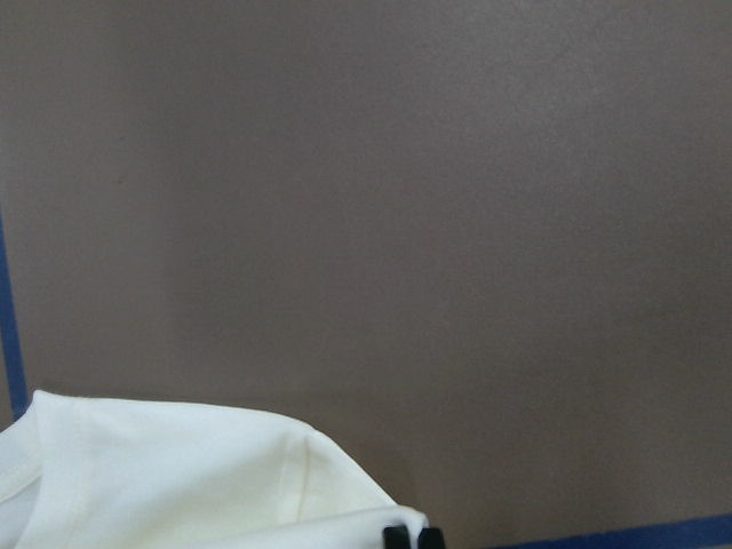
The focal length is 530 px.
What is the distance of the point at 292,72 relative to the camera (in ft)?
0.763

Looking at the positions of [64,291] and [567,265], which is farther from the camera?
[64,291]

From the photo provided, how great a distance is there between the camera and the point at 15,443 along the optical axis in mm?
246

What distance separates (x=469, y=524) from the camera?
0.654 feet

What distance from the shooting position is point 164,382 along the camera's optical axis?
23.4 cm

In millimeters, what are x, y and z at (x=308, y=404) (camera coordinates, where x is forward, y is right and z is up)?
(218, -24, -54)

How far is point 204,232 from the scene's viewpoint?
236 mm

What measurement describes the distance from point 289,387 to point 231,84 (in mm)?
137

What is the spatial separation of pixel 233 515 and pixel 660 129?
22.3 cm

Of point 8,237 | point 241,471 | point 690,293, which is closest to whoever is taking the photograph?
point 690,293

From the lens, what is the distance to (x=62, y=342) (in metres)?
0.247

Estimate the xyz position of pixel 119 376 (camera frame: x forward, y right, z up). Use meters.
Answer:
(0.239, -0.112, -0.047)

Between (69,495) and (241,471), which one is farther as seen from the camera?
(69,495)

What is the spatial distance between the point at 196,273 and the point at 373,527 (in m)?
0.130

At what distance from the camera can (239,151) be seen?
235 mm

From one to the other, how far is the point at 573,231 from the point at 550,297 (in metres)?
0.027

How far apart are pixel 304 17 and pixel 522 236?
13.5cm

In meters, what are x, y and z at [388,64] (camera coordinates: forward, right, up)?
(0.222, 0.009, 0.088)

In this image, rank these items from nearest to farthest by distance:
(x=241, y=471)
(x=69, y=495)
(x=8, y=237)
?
(x=241, y=471) → (x=69, y=495) → (x=8, y=237)

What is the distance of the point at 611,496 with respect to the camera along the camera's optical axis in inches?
7.45

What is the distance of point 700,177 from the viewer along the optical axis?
19.1 cm

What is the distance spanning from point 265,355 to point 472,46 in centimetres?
15.3

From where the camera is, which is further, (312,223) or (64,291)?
(64,291)
